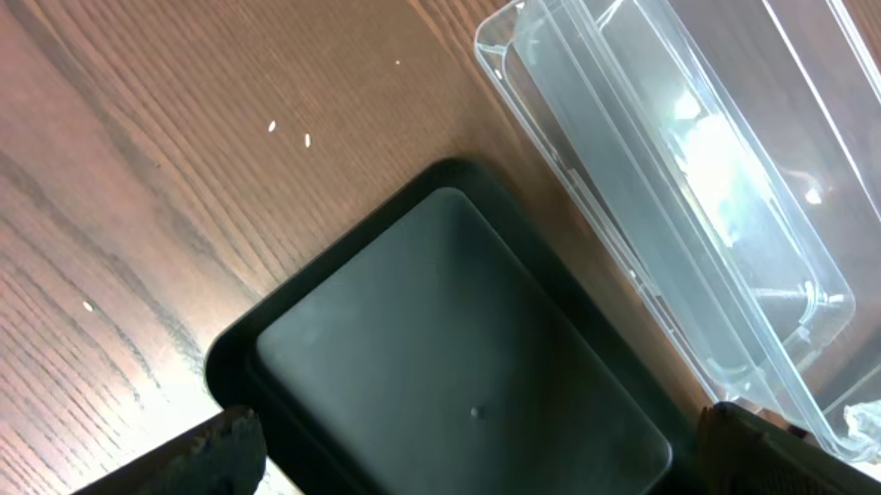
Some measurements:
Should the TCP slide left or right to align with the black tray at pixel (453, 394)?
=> Left.
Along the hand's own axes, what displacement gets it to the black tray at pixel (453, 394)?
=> Left 1.5 cm, down 13.7 cm, forward 16.3 cm.
